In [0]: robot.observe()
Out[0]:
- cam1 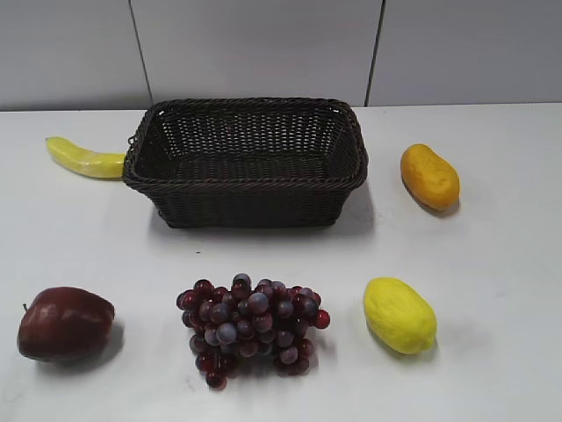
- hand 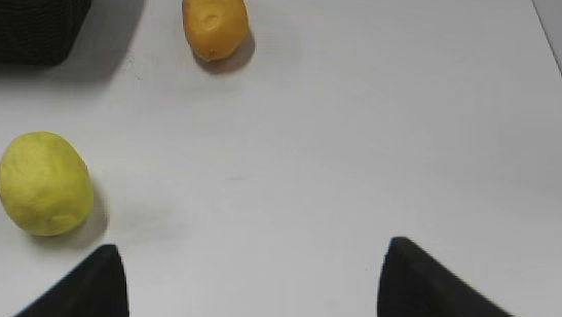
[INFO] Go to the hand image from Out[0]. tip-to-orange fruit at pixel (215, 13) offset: 2.9 cm left, 1.9 cm up, 37.9 cm forward.
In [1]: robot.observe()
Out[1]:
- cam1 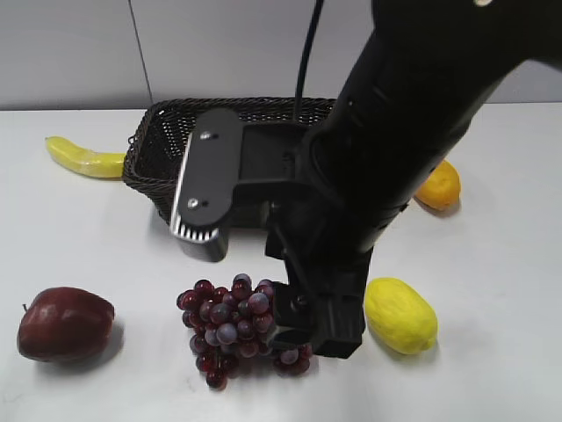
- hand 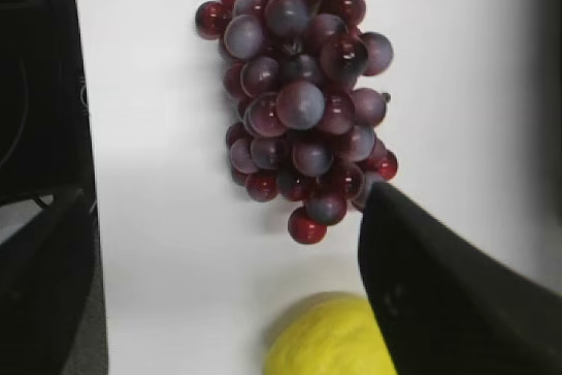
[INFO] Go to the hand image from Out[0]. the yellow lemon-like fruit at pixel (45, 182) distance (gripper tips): 25.5 cm.
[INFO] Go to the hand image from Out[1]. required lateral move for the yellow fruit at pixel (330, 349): Right.
